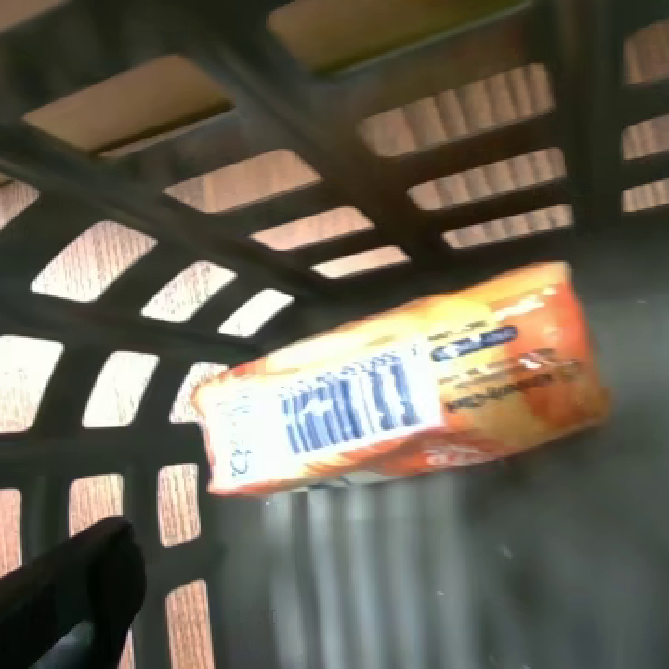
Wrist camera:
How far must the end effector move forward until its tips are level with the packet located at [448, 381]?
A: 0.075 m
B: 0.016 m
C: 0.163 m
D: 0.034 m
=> B
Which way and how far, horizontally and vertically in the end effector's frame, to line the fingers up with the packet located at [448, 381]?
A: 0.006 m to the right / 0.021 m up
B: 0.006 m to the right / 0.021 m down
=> A
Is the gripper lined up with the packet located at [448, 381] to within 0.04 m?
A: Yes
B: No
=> A
